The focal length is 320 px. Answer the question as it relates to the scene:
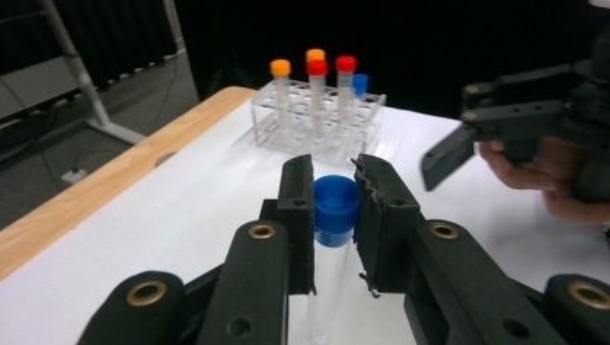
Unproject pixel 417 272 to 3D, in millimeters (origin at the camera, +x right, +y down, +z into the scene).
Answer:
(26, 23, 73)

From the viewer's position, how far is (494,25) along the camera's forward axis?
29.53 inches

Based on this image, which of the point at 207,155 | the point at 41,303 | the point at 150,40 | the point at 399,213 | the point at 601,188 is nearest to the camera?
the point at 399,213

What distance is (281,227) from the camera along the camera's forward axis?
7.3cm

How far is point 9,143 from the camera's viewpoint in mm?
1582

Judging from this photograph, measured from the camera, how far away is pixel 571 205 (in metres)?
0.214

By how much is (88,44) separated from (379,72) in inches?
73.44

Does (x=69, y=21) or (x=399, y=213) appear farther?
(x=69, y=21)

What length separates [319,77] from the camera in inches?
13.94

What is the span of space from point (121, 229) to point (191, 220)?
0.073 m

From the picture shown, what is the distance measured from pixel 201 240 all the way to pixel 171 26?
8.541 feet

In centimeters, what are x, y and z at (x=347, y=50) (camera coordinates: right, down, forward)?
(13.6, -39.4, 101.6)

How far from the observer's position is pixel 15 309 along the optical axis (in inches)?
10.49

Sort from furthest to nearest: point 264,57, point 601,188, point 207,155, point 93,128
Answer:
point 93,128 → point 264,57 → point 207,155 → point 601,188

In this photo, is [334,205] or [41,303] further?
[41,303]

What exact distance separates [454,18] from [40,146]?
1877mm

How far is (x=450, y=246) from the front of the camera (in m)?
0.066

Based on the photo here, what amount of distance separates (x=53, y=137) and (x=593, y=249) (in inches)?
81.75

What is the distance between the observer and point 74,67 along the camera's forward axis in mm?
1434

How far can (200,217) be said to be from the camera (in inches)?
13.57

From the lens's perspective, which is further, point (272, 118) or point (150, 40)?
point (150, 40)

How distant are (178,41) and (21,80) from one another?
139.8 centimetres

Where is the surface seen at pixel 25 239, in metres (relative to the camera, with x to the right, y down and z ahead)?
(-0.313, 0.075, 0.351)
